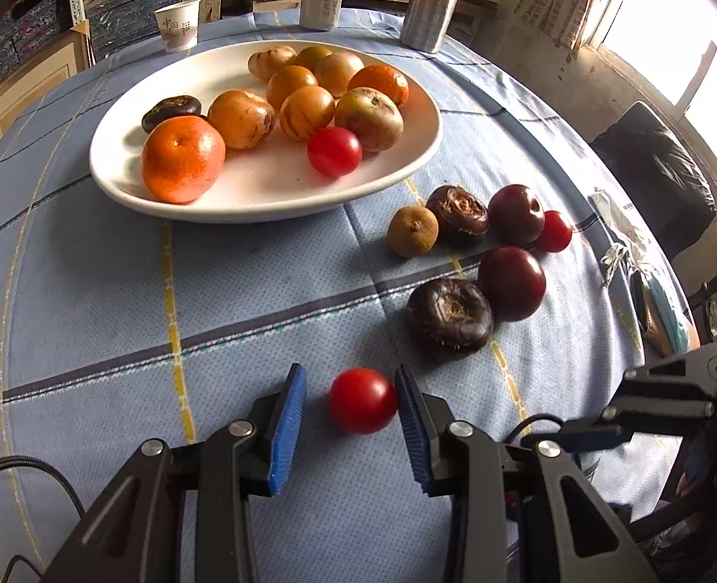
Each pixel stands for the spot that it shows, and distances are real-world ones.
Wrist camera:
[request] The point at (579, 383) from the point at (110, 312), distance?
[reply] ~28.1 cm
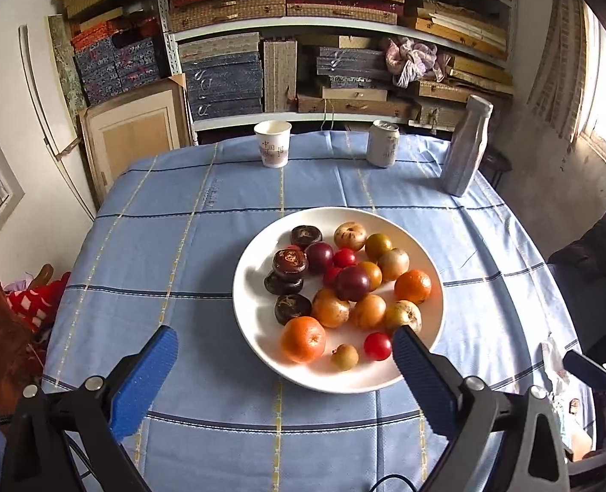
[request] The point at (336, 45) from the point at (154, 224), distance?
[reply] ~119.9 cm
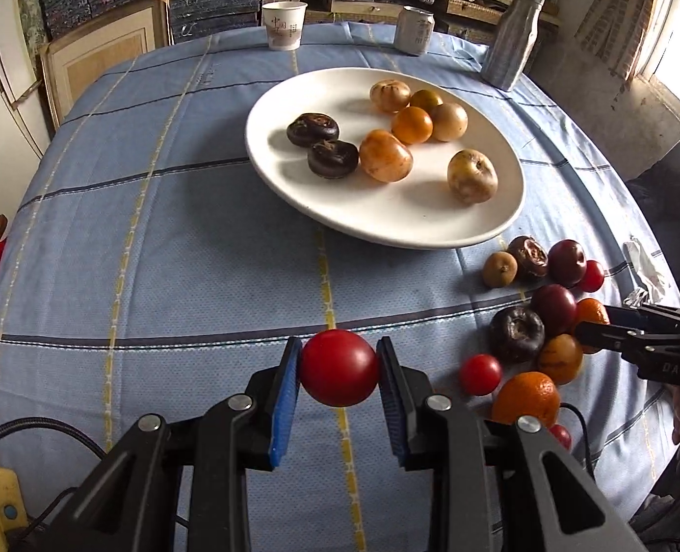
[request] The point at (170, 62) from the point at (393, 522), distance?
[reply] ~66.2 cm
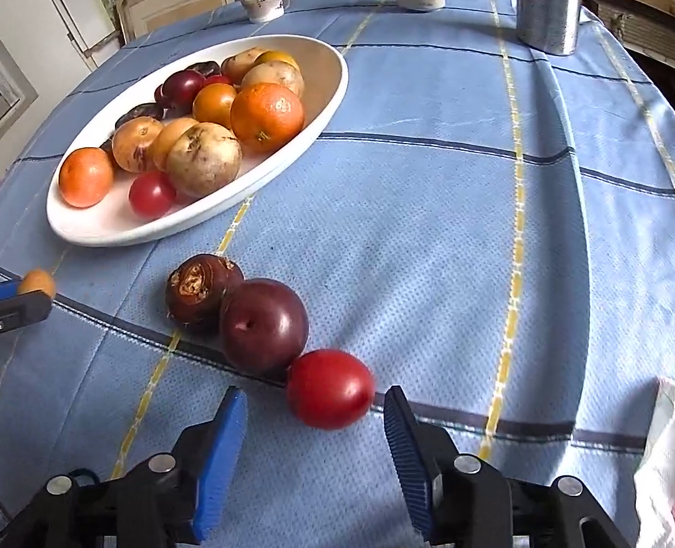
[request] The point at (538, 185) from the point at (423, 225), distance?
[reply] ~8.0 cm
